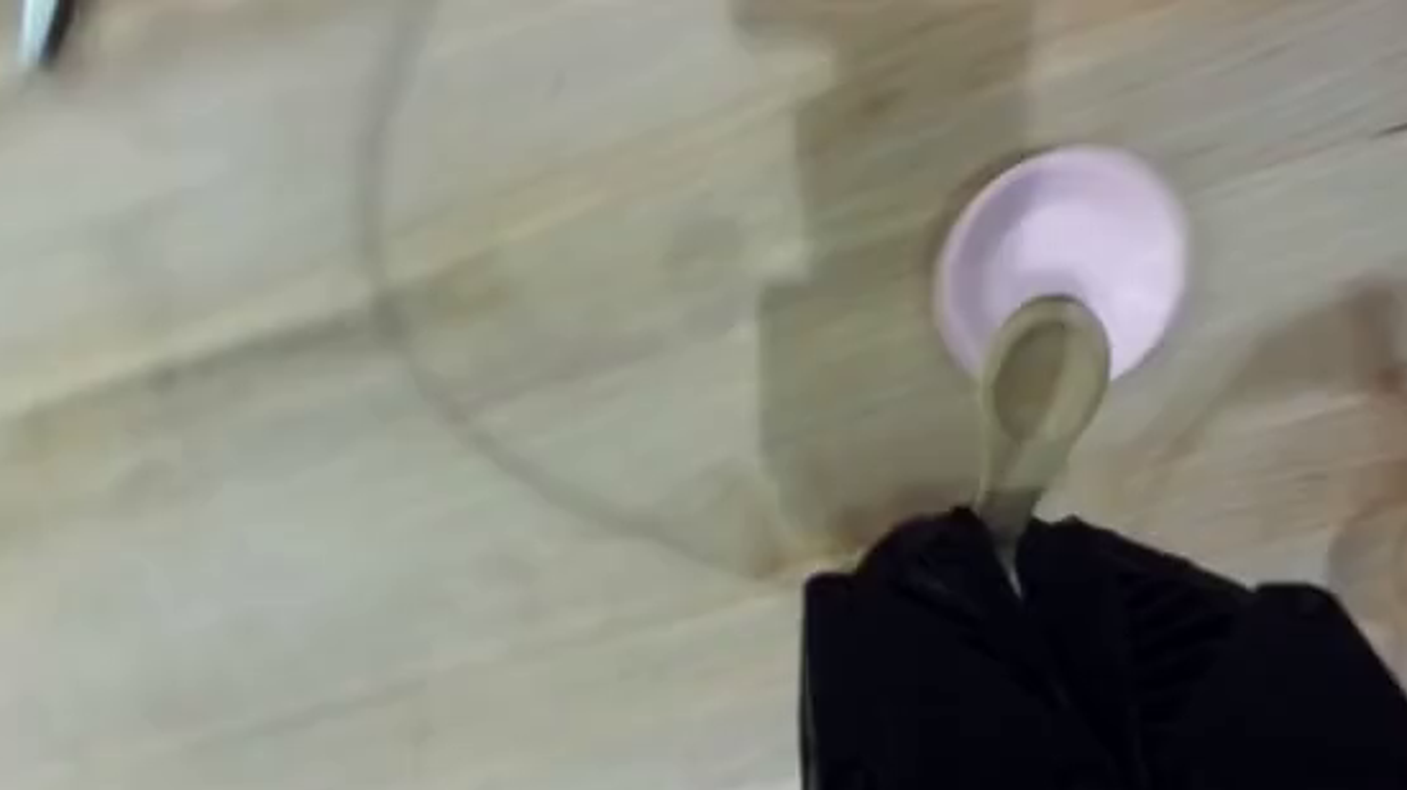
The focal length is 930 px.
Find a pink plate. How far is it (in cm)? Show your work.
Location: (1070, 228)
Edges: (940, 259), (1186, 263)
Apparent size = sqrt((1186 - 940)^2 + (263 - 259)^2) = 246 px
Physical size ≈ 8.0 cm
Depth = focal length * physical size / apparent size = 930 * 8.0 / 246 = 30.2 cm
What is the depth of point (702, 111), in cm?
29.3
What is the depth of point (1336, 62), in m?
0.292
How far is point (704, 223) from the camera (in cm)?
30.5
